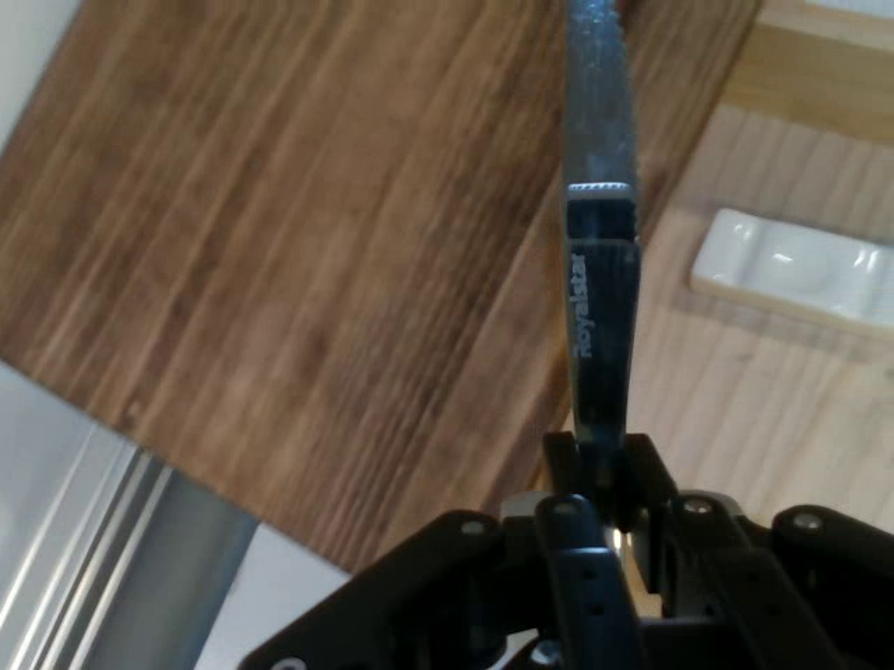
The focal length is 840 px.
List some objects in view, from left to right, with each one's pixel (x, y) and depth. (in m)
- brown wooden board: [302, 256]; 0.430 m
- light wooden tray: [764, 411]; 0.435 m
- white ceramic chopstick rest: [822, 277]; 0.423 m

